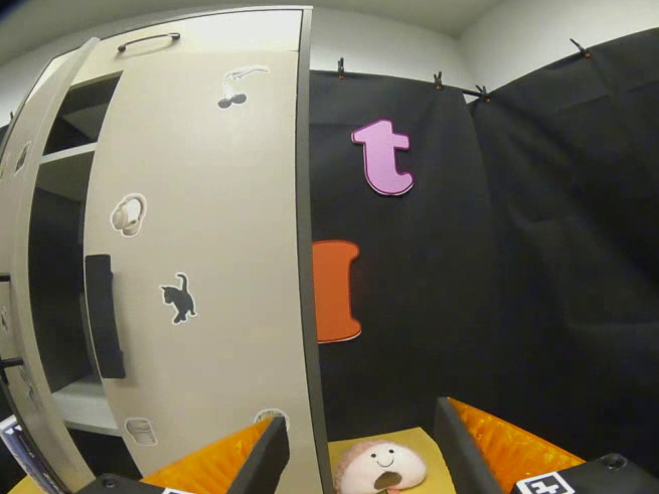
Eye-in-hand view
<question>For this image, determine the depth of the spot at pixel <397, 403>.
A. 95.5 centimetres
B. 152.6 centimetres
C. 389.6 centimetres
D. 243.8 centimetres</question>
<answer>A.</answer>
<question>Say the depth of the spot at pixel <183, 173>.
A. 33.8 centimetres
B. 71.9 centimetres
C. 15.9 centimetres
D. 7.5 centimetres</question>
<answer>A.</answer>
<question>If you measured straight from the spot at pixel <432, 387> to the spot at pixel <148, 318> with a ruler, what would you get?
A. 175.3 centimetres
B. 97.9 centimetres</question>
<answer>B.</answer>
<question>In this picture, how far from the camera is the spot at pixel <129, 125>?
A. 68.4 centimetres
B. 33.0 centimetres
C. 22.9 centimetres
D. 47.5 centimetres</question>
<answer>B.</answer>
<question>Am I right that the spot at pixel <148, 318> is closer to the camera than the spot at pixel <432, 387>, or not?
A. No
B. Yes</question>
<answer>B.</answer>
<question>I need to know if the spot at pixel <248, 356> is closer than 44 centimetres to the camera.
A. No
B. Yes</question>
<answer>B.</answer>
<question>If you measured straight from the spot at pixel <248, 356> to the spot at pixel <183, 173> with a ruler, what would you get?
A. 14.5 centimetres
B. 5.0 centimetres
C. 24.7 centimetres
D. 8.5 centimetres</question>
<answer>C.</answer>
